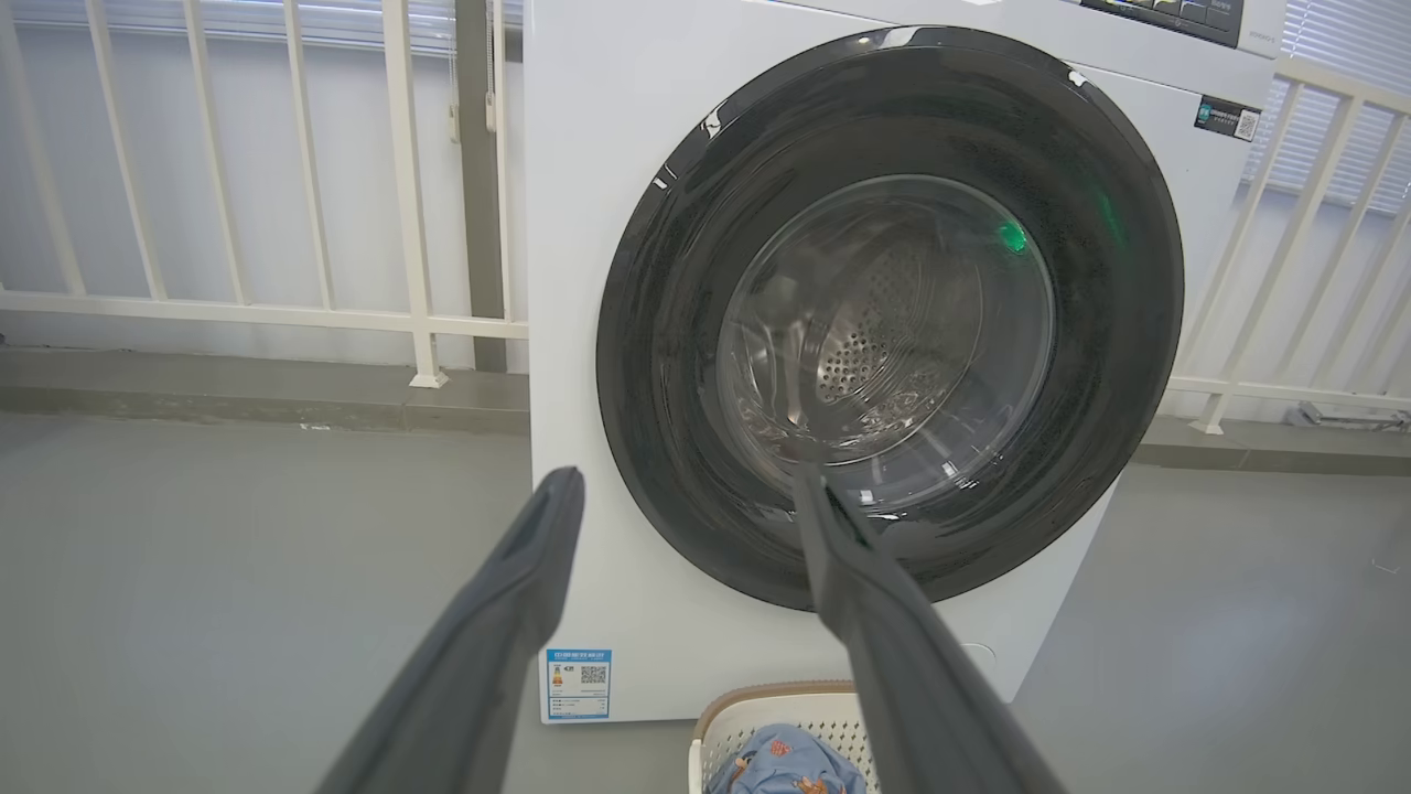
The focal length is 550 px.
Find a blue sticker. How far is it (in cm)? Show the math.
Pixel: (580, 668)
Edge pixels: (547, 684), (610, 684)
Span in the image = 610 - 547 = 63 px
Real span ≈ 6.0 cm
Depth = focal length · real span / span in the image = 550 · 6.0 / 63 = 52.4 cm
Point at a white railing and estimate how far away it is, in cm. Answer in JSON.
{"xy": [413, 321], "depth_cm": 101.4}
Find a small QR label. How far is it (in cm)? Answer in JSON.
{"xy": [1247, 128], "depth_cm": 40.8}
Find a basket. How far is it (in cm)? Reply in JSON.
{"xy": [810, 704], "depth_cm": 51.1}
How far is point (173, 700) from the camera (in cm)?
54.4
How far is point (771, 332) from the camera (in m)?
0.45
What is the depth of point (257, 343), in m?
1.14
